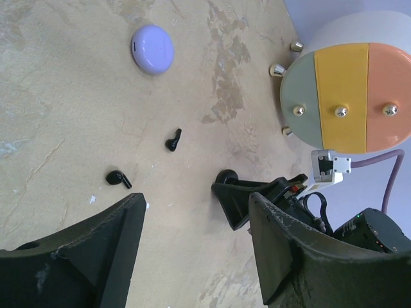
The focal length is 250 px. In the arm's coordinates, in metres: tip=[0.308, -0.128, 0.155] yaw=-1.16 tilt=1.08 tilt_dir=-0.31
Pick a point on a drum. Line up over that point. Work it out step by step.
Drum: at (347, 83)
Spot straight below the gripper: (82, 172)
Error right in the picture ≈ 0.377 m
Error up in the picture ≈ 0.121 m
Picture right, in the arm's axes = (cos(yaw), sin(yaw)) = (cos(-1.16), sin(-1.16)) = (0.399, -0.917)
Picture up, in the arm's axes = (-sin(yaw), cos(yaw)) = (0.917, 0.399)
Move = error right · picture right + error up · picture up = 0.377 · (0.399, -0.917) + 0.121 · (0.917, 0.399) = (0.261, -0.297) m
New position = tip + move = (0.308, -0.128) + (0.261, -0.297) = (0.569, -0.425) m
Distance to move = √(0.261² + (-0.297)²) = 0.395 m
Lined up already (within 0.02 m)? 0.395 ≥ 0.02, so no
